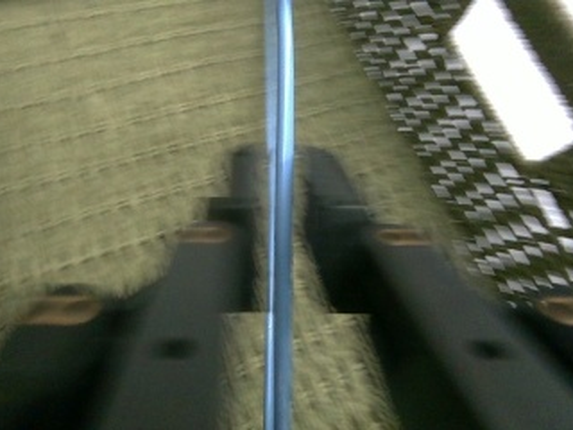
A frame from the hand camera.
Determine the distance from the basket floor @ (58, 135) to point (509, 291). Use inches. My estimate is 10.7 in.
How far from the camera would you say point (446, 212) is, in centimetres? It's 25.4 cm away.
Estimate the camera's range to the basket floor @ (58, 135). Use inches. Approximately 8.1 in.
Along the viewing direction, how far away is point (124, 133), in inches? Around 8.4 in.
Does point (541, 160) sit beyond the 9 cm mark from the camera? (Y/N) Y
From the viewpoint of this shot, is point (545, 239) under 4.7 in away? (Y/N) N
